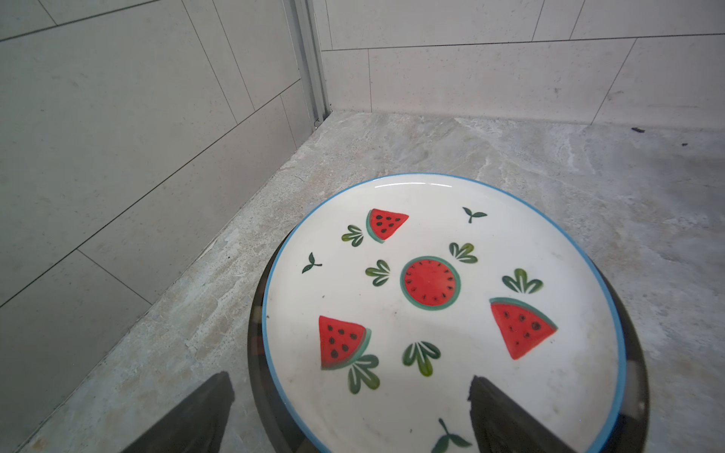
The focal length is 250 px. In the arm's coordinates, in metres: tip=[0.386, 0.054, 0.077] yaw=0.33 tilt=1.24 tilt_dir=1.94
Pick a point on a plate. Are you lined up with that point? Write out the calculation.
Plate: pixel (429, 285)
Where the gripper would land, going straight down: (360, 420)
Offset right in the image ≈ 0.051 m
Offset up in the image ≈ 0.071 m
Image right, in the arm's axes = (cos(yaw), sin(yaw)) = (cos(0.33), sin(0.33)) = (0.946, 0.324)
Image up, in the arm's axes = (-sin(yaw), cos(yaw)) = (-0.324, 0.946)
Move = offset right × image right + offset up × image up = 0.051 × (0.946, 0.324) + 0.071 × (-0.324, 0.946) = (0.025, 0.084) m
New position = tip + move = (0.386, 0.054) + (0.025, 0.084) = (0.411, 0.138) m
Distance to move = √(0.025² + 0.084²) = 0.088 m
Lined up (within 0.02 m)? 0.088 ≥ 0.02, so no
